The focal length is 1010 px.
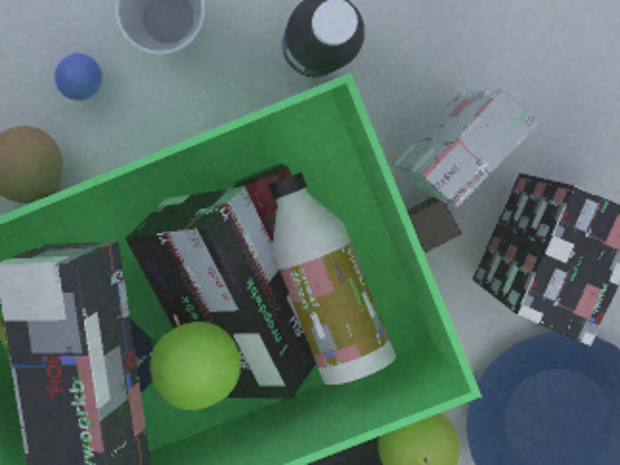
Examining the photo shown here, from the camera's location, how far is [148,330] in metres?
0.933

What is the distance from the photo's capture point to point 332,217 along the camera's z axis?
821 mm

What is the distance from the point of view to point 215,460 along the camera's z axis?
0.851m

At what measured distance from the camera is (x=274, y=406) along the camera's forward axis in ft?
3.069

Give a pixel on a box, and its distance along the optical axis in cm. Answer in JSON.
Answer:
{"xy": [73, 370], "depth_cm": 75.7}

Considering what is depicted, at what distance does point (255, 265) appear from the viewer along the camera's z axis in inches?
32.37

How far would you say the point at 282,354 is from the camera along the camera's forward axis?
83.9 cm

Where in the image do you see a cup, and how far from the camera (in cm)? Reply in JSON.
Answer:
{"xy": [159, 8], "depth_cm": 89.8}

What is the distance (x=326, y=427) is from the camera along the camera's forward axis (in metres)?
0.826
